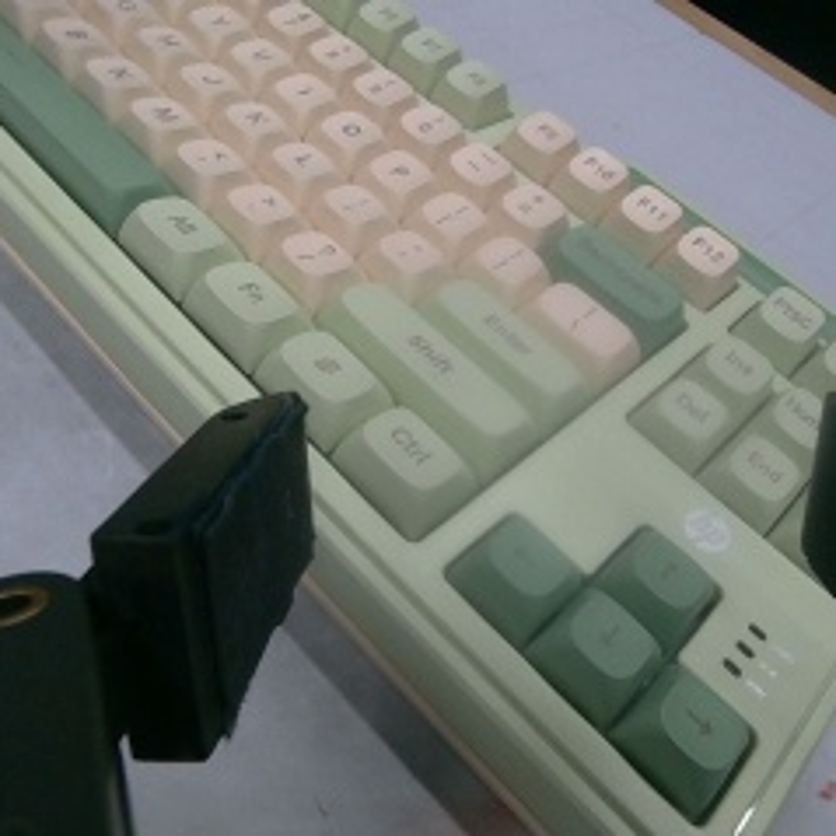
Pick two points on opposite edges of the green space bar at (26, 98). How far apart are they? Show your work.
True size: about 1.8 cm
Edges: (0, 125), (54, 71)
Size in pixels = sqrt((54 - 0)^2 + (125 - 71)^2) = 76 px
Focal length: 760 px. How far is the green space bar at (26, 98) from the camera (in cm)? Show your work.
Depth = focal length * true size / size in pixels = 760 * 1.8 / 76 = 18.0 cm
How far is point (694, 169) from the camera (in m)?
0.31
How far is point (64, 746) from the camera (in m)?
0.05
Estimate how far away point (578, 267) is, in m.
0.18
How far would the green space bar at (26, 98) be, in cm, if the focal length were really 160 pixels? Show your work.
Depth = focal length * true size / size in pixels = 160 * 1.8 / 76 = 3.8 cm
